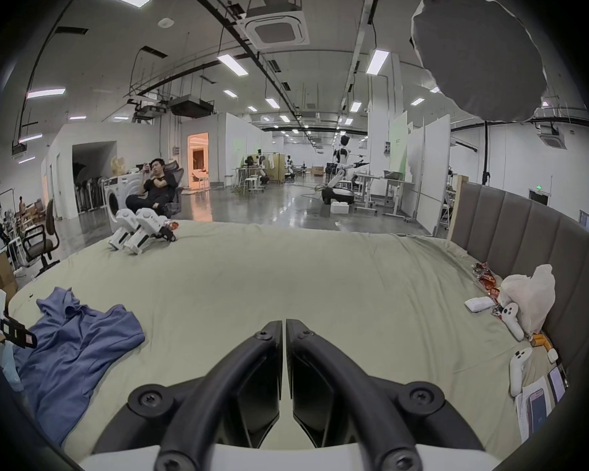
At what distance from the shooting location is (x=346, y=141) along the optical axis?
366.0cm

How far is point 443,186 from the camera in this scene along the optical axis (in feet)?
6.390

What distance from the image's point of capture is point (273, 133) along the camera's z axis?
6.308 metres

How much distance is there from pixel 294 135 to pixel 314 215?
4442 mm

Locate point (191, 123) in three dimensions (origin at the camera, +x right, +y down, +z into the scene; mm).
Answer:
(-3935, -4391, 5731)

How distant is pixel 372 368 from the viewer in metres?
0.256

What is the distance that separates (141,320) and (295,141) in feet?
23.111

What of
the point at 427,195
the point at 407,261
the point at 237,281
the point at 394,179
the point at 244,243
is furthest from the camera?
the point at 394,179

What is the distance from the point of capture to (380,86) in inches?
168.11

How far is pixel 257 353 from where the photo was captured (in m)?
0.068

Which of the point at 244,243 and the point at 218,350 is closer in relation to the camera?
the point at 218,350

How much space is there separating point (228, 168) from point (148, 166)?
475.3 cm

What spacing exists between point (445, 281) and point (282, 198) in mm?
4340

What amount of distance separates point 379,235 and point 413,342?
0.661m

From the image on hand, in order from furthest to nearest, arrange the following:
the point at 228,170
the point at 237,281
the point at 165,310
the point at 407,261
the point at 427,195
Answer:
the point at 228,170, the point at 427,195, the point at 407,261, the point at 237,281, the point at 165,310

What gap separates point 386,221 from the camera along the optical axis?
301.7 cm

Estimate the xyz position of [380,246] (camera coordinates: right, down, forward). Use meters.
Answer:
(0.375, 0.045, 0.769)

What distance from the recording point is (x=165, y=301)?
1.246 feet

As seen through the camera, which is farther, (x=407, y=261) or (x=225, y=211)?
(x=225, y=211)

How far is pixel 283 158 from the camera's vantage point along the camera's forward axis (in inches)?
243.96

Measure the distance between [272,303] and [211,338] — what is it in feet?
0.540

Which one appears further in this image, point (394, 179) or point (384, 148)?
point (384, 148)

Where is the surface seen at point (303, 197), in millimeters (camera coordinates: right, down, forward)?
(238, -993, 4803)
